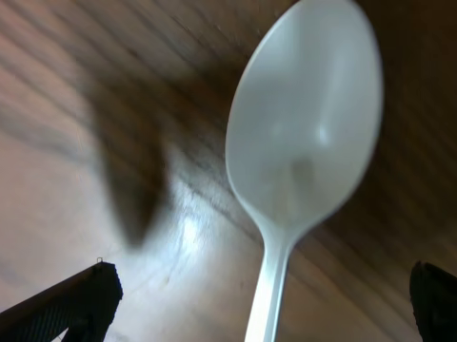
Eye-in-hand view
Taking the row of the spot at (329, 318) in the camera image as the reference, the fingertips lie above it.
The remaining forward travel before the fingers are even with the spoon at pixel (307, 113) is 12 millimeters.
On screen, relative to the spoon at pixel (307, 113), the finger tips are lower.
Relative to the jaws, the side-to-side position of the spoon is 13 millimeters right.
